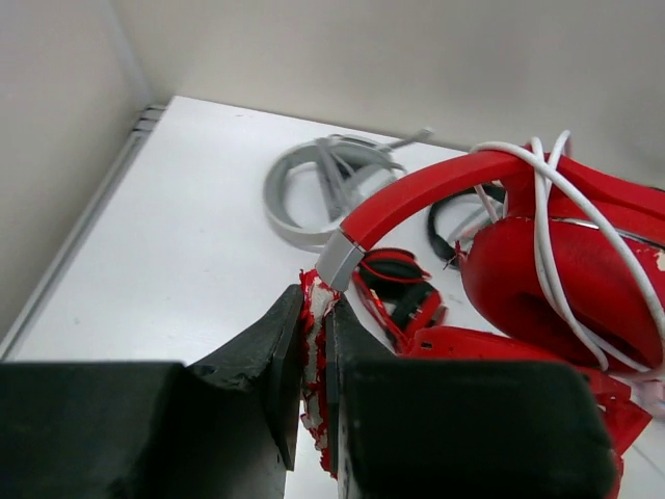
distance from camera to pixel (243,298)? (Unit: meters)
0.561 meters
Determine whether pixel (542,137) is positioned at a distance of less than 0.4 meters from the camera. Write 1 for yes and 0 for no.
0
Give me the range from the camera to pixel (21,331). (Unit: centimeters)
51.7 centimeters
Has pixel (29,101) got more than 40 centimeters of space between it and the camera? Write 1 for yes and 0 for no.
1
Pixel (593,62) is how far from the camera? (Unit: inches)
22.6 inches
